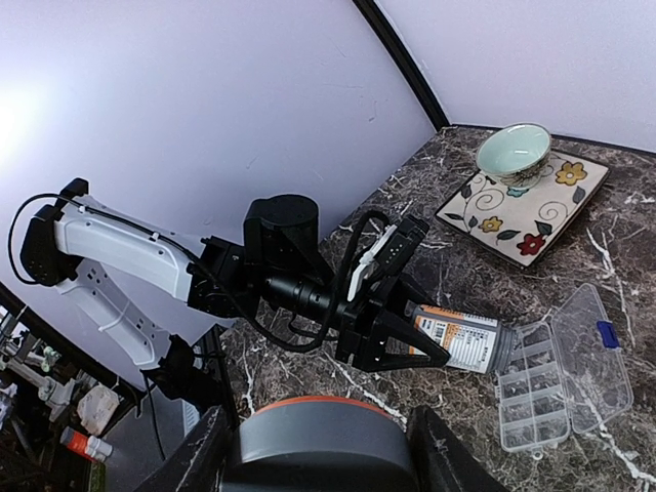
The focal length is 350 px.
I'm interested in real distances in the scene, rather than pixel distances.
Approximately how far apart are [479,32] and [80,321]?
0.992 metres

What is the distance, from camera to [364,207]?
729 mm

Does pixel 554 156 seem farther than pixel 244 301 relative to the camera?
Yes

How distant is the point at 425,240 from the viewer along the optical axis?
21.12 inches

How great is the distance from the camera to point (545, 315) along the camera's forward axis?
0.323m

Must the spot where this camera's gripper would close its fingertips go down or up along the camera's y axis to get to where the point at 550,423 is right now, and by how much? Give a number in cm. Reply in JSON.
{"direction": "down", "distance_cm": 10.9}

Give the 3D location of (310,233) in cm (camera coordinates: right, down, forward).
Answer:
(-0.8, -1.3, 32.4)

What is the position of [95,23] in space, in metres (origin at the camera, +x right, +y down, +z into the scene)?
(-0.424, -0.426, 0.480)

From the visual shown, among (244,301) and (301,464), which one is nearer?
(301,464)

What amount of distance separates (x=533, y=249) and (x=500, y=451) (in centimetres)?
23.9

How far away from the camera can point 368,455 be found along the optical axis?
7.0 cm

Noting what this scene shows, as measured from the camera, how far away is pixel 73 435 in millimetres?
626

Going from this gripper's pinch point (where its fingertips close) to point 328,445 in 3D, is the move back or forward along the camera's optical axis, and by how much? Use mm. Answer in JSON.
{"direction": "back", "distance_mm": 23}

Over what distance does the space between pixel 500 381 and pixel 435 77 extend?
654 millimetres

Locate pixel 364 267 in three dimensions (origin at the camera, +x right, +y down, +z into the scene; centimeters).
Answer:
(4.1, 1.8, 31.1)

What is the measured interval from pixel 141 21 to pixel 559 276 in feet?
2.593

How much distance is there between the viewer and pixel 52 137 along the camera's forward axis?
1.706ft

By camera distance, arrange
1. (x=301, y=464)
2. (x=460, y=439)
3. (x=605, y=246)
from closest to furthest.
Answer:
(x=301, y=464) < (x=460, y=439) < (x=605, y=246)

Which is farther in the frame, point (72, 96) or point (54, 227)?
point (72, 96)

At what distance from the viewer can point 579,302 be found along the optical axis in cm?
30.1

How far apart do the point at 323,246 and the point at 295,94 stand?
319 millimetres

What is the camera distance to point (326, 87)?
69.0cm

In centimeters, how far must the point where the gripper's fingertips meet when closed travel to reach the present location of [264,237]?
24.8

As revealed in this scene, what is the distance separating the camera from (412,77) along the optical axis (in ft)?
2.393

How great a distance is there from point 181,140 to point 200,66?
0.151m

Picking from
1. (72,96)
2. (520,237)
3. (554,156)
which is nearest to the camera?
(520,237)

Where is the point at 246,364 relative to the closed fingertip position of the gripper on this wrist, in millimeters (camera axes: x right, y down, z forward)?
(-129, 159, 504)
